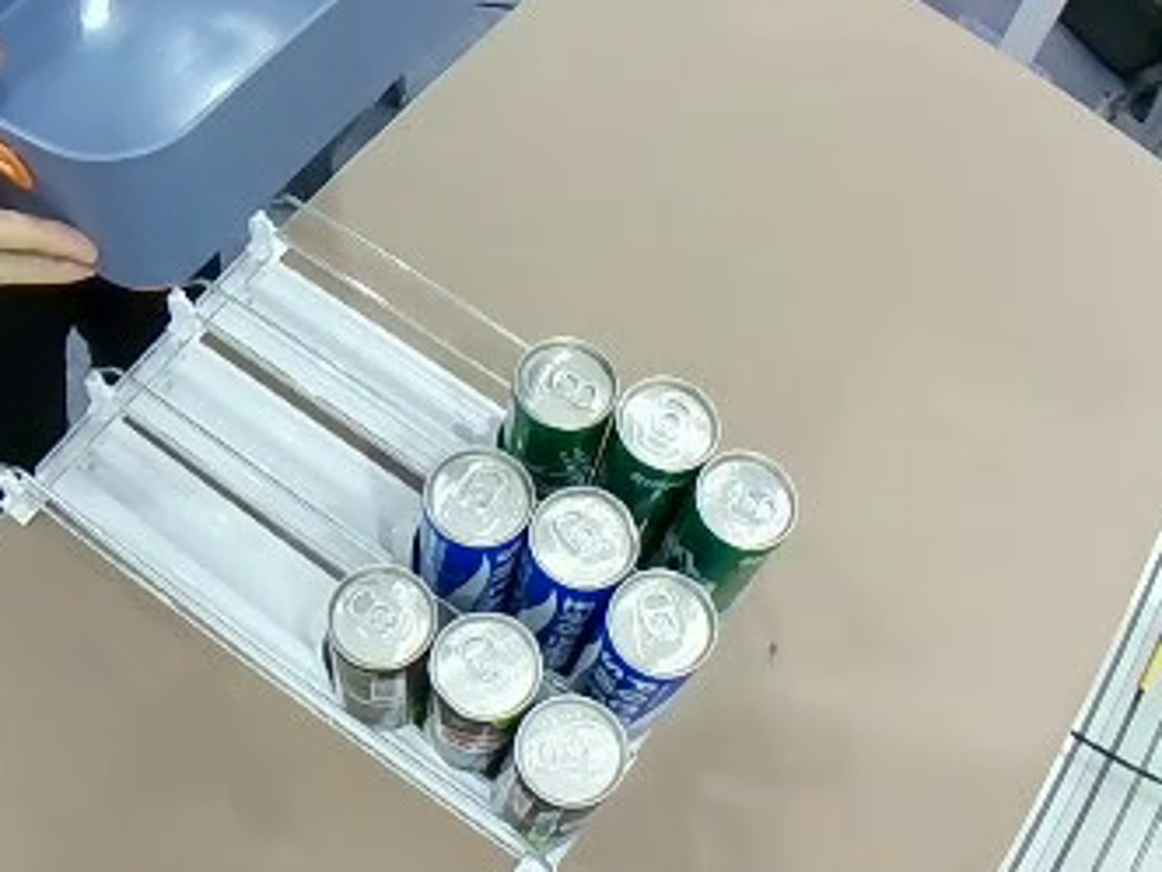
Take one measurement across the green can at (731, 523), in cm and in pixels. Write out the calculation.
True size: about 4.7 cm
Opposite edges: (693, 494), (771, 553)
Apparent size = sqrt((771 - 693)^2 + (553 - 494)^2) = 98 px
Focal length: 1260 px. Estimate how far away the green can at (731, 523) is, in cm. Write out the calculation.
Depth = focal length * true size / apparent size = 1260 * 4.7 / 98 = 60.4 cm
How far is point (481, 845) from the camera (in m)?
0.66
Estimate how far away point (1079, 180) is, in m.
0.88
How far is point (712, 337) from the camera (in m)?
0.79
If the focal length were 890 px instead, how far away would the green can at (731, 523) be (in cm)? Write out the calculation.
Depth = focal length * true size / apparent size = 890 * 4.7 / 98 = 42.7 cm
